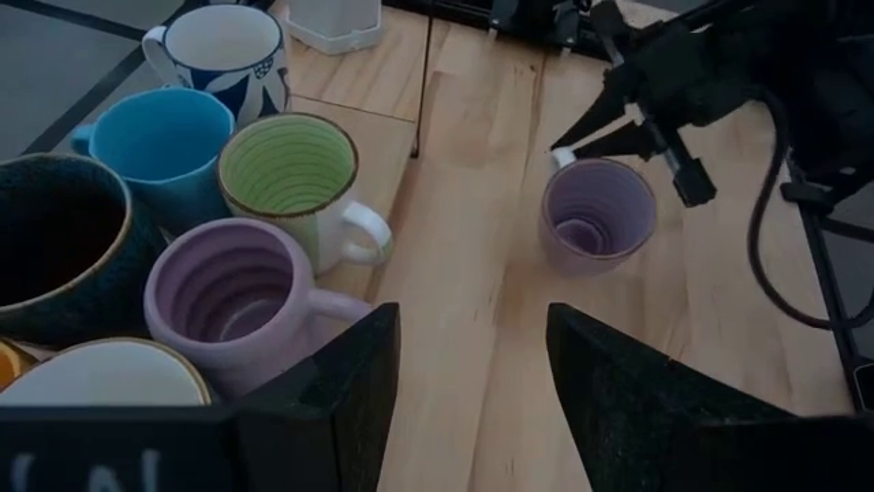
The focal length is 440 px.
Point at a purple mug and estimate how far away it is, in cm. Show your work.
Location: (596, 226)
Opposite edges: (585, 274), (610, 161)
Span in pixels = sqrt((610 - 585)**2 + (274 - 161)**2) = 116 px
Real span ~ 9.7 cm
Depth = focal length * real span / span in pixels = 440 * 9.7 / 116 = 36.8 cm
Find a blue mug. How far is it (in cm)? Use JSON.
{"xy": [159, 135], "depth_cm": 31.9}
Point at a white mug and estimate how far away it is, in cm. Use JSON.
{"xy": [111, 371], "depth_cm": 19.1}
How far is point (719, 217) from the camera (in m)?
0.510
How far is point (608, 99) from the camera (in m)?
0.360
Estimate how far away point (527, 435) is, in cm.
35.6
